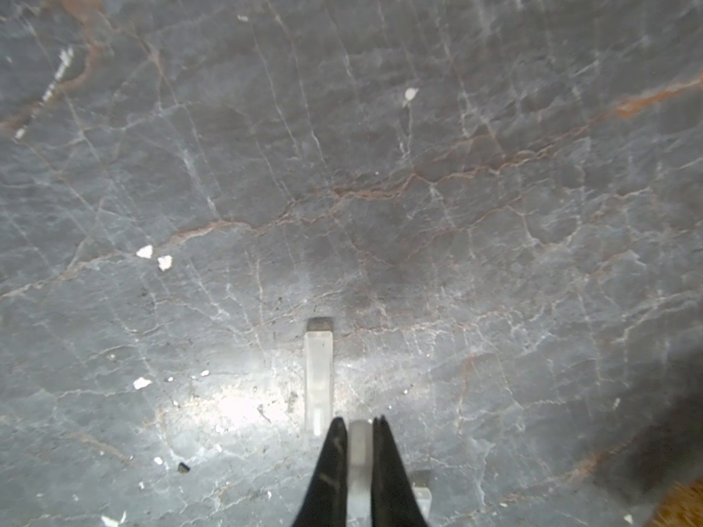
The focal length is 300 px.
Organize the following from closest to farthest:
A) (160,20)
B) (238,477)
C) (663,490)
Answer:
(160,20)
(238,477)
(663,490)

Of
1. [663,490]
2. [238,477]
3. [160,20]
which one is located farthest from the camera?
[663,490]

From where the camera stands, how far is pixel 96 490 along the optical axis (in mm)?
141

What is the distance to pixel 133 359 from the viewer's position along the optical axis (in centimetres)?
12.5

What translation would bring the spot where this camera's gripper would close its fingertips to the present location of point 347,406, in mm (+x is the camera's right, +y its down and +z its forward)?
(-6, 12, 43)

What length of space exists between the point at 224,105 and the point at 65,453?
0.156 m

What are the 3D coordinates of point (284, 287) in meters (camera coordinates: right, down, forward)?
(-0.027, 0.009, 0.121)

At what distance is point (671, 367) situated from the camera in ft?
0.475

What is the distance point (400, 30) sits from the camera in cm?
10.0

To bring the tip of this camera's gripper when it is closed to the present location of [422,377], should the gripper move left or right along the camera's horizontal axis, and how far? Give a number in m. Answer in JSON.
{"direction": "right", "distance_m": 0.029}

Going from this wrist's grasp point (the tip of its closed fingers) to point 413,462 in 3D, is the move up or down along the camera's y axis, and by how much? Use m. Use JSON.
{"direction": "down", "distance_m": 0.044}

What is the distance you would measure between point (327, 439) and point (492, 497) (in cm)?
13.7

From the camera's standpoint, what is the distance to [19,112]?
10.0cm

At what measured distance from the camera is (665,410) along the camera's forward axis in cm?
15.2

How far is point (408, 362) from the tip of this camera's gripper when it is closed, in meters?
0.045

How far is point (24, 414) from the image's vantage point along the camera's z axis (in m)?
0.128

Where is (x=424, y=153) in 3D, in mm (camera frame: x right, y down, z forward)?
(28, -39, 111)

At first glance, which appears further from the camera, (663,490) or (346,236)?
(663,490)

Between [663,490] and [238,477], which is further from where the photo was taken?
[663,490]

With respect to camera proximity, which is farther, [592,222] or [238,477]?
[238,477]

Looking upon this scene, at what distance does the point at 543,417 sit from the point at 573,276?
7.1cm

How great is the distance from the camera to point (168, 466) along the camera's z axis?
140mm

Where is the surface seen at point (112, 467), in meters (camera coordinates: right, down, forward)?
(-0.108, 0.086, 0.138)

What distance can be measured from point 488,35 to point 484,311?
9.9 centimetres

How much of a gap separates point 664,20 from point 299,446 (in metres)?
0.219

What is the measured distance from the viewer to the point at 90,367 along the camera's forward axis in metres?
0.125

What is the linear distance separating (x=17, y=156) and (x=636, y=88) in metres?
0.224
